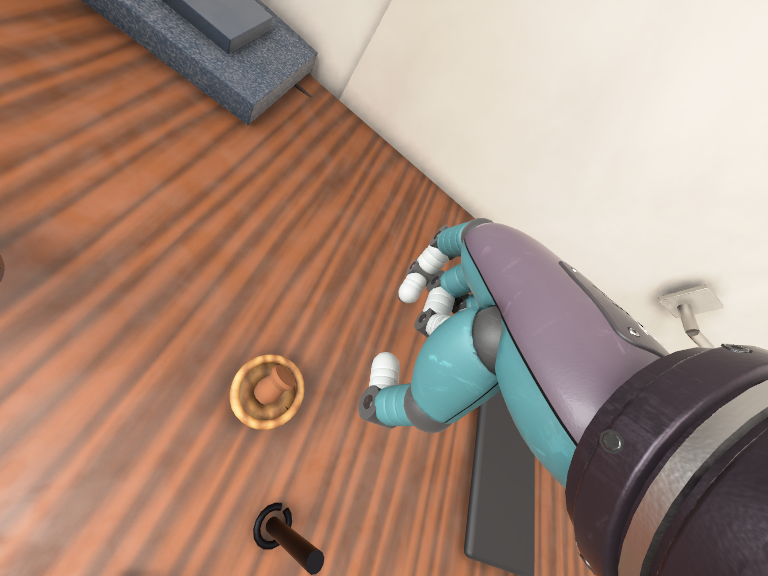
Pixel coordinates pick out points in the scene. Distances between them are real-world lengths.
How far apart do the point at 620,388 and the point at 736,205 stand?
3.008ft

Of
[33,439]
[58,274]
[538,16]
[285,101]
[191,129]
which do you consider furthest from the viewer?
[285,101]

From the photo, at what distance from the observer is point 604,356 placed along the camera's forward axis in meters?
0.07

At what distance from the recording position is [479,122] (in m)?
0.65

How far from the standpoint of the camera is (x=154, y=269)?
37.4 centimetres

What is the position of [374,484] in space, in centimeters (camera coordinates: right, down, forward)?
(-1.3, 27.8, 42.9)

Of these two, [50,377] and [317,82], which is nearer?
[50,377]

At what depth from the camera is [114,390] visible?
1.036 feet

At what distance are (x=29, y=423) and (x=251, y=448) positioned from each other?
0.651ft

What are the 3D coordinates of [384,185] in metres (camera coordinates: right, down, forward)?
(0.001, -0.229, 0.677)

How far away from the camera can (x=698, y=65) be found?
49.2cm

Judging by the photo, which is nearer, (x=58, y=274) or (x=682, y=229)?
(x=58, y=274)

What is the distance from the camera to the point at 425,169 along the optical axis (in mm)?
774

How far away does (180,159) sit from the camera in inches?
17.40

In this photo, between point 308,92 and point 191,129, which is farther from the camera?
point 308,92

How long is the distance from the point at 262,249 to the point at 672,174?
32.05 inches

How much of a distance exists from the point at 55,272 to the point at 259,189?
0.27 meters

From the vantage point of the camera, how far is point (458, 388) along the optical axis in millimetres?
101

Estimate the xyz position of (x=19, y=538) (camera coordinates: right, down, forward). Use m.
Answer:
(-0.303, 0.208, 0.252)

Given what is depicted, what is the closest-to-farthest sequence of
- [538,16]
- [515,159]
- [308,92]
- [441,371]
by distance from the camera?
[441,371]
[538,16]
[308,92]
[515,159]

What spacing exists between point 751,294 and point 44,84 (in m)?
1.46

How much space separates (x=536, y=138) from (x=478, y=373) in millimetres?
712

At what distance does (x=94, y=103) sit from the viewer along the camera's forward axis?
1.328 ft
